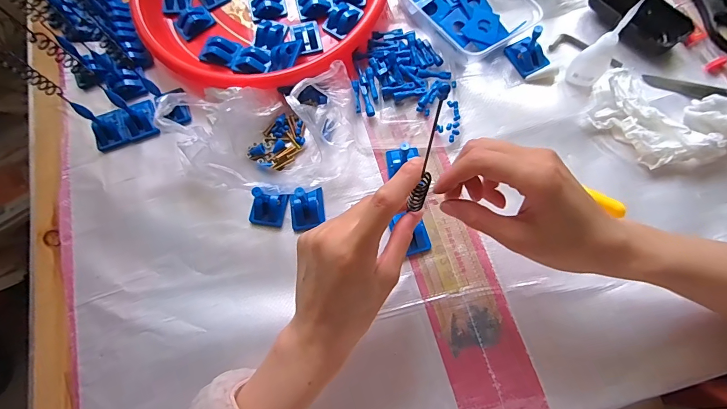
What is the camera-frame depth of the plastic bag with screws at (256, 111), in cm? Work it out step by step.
Opposite edges: (157, 127), (351, 88)
Actual size across the line of sight ≈ 20.2 cm
Size in pixels = √((351 − 157)² + (127 − 88)²) = 198 px
Focal length ≈ 370 px
Distance = focal length × actual size ÷ size in pixels = 370 × 20.2 ÷ 198 = 37.7 cm
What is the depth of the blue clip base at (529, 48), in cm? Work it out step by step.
Opposite edges: (504, 55), (542, 28)
Actual size across the line of sight ≈ 5.1 cm
Size in pixels = √((542 − 504)² + (55 − 28)²) = 47 px
Distance = focal length × actual size ÷ size in pixels = 370 × 5.1 ÷ 47 = 40.1 cm
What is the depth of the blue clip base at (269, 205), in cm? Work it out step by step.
Opposite edges: (251, 192), (288, 201)
Actual size across the line of sight ≈ 3.7 cm
Size in pixels = √((288 − 251)² + (201 − 192)²) = 38 px
Distance = focal length × actual size ÷ size in pixels = 370 × 3.7 ÷ 38 = 36.0 cm
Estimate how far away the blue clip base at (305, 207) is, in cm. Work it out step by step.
Opposite edges: (299, 187), (299, 232)
Actual size across the line of sight ≈ 4.4 cm
Size in pixels = 232 − 187 = 45 px
Distance = focal length × actual size ÷ size in pixels = 370 × 4.4 ÷ 45 = 36.2 cm
